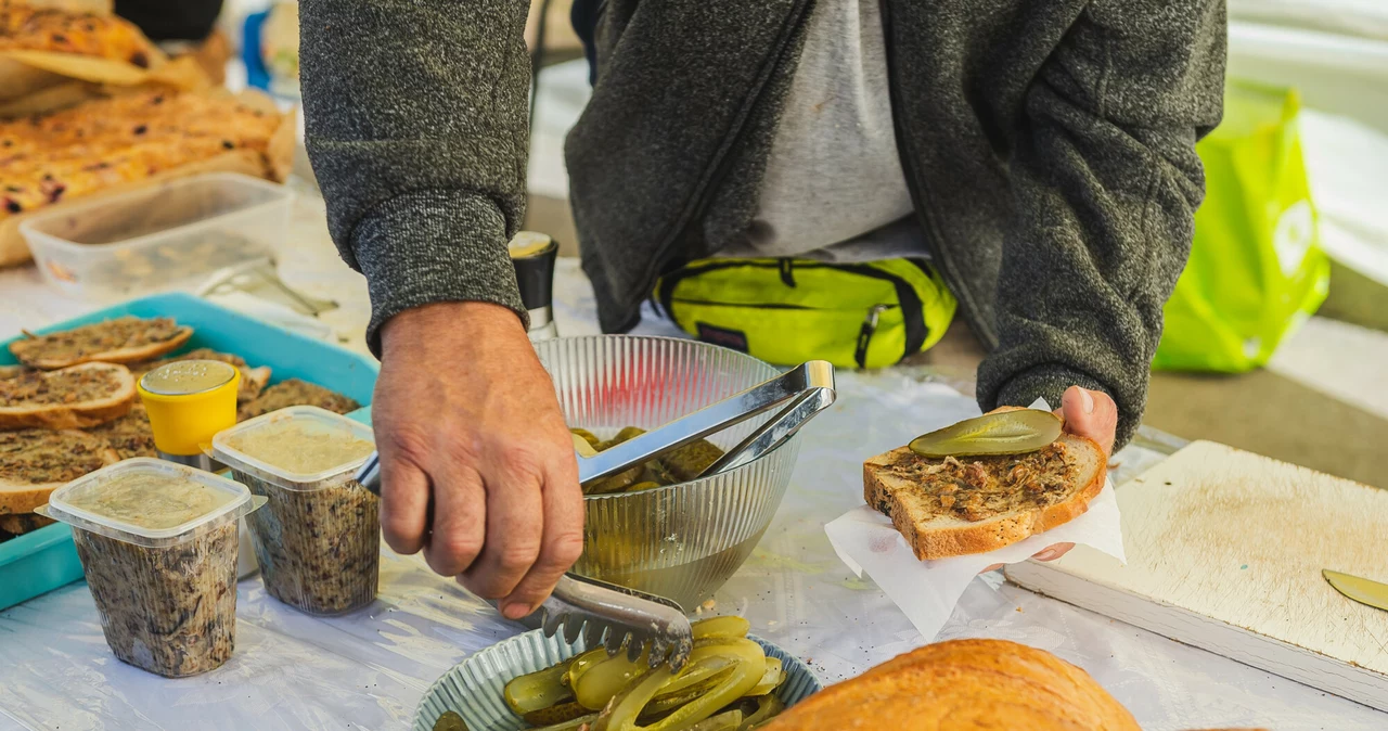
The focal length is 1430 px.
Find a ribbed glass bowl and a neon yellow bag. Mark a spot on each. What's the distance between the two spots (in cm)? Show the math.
Ribbed glass bowl: at (675, 513), depth ≈ 69.0 cm
Neon yellow bag: at (811, 307), depth ≈ 102.7 cm
Offset across the image ≈ 14.7 cm
Depth offset = 102.7 - 69.0 = 33.7 cm
Distance = √(offset across the image² + depth offset²) = √(14.7² + 33.7²) = 36.8 cm
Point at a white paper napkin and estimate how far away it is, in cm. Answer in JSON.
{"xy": [955, 573], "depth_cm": 69.6}
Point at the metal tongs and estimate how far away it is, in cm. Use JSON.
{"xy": [640, 606], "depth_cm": 64.0}
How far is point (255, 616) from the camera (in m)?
0.77
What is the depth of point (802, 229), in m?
0.99
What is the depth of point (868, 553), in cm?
71.9
